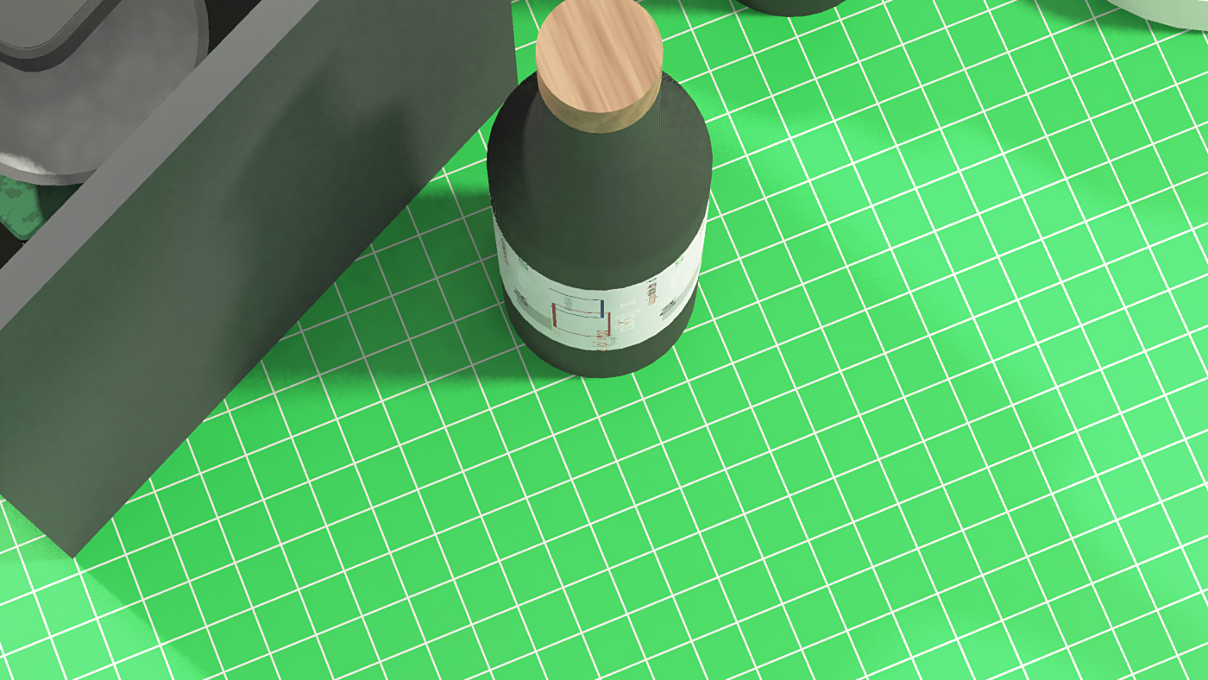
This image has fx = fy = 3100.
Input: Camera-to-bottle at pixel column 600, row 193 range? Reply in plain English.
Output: Measured from the camera, the bottle at pixel column 600, row 193 is 78.5 centimetres away.
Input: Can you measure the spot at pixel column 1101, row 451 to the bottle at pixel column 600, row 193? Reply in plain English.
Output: The distance from the spot at pixel column 1101, row 451 to the bottle at pixel column 600, row 193 is 23.2 centimetres.
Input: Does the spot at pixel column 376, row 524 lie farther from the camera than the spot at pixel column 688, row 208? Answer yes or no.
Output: Yes
